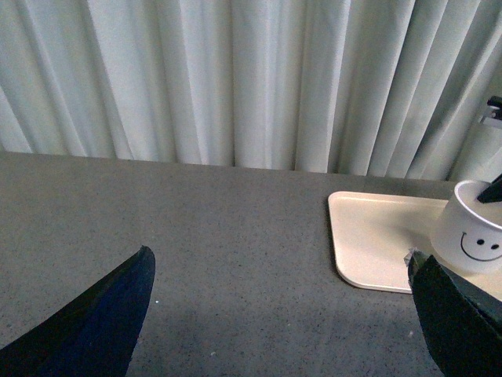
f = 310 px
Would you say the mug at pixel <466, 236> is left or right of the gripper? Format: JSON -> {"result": "right"}
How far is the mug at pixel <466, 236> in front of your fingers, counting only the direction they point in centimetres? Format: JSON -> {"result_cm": 20.6}
